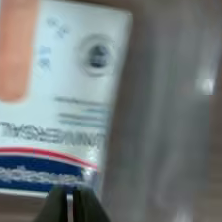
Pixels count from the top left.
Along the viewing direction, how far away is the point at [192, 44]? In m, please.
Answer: It's about 0.213 meters away.
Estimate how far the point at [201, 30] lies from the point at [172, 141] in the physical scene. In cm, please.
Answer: Looks like 7.6 centimeters.
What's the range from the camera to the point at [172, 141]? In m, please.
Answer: It's 0.228 meters away.
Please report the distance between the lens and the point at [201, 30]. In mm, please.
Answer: I'd say 212 millimeters.
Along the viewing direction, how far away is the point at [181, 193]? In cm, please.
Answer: It's 23.8 centimeters away.
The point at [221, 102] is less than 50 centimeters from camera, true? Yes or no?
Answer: yes
